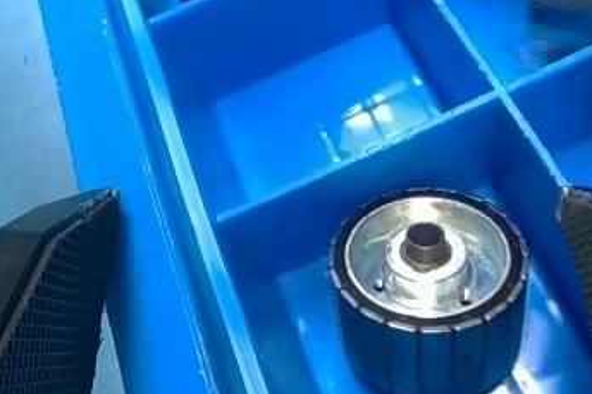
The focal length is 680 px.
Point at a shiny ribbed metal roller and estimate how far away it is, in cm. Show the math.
Pixel: (427, 264)
Endpoints: (337, 286), (523, 307)
Size in the image = √((523 - 337)² + (307 - 286)²) = 187 px
Physical size ≈ 3.0 cm
Depth = focal length × physical size / size in the image = 680 × 3.0 / 187 = 10.9 cm
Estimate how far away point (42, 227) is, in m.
0.080
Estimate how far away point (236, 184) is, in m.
0.152
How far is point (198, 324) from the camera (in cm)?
9.6
